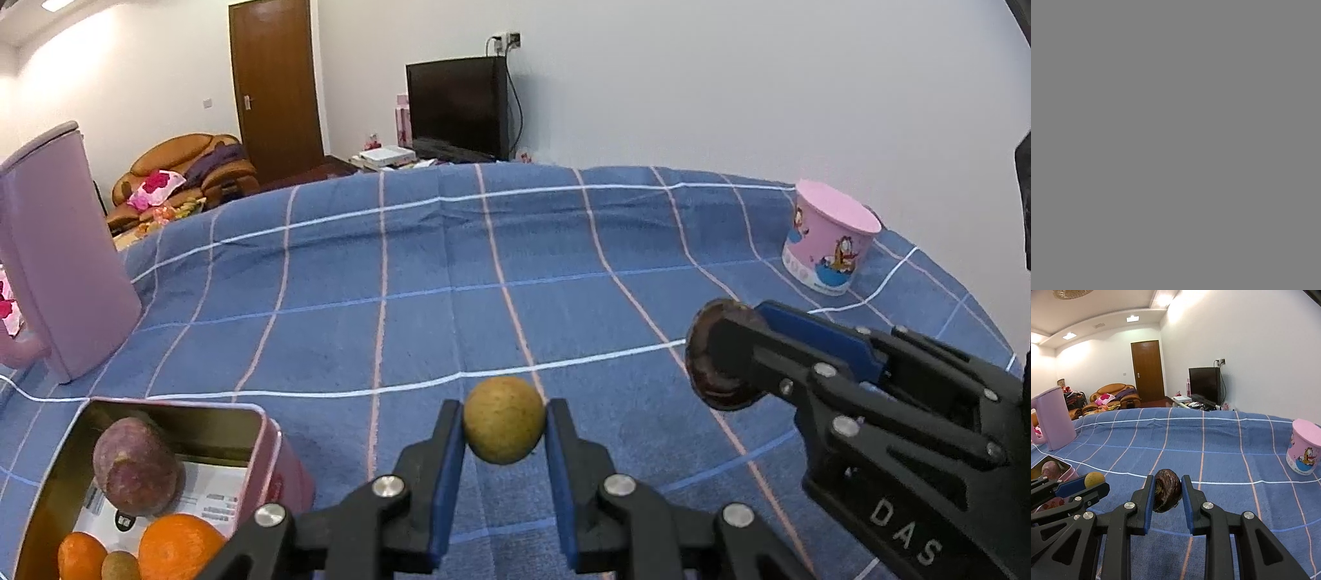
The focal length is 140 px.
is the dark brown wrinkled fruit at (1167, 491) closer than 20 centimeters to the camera yes
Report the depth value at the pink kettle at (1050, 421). Looks like 31.6 centimeters.
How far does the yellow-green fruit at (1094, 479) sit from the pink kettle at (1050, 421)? I'd say 39.0 centimeters.
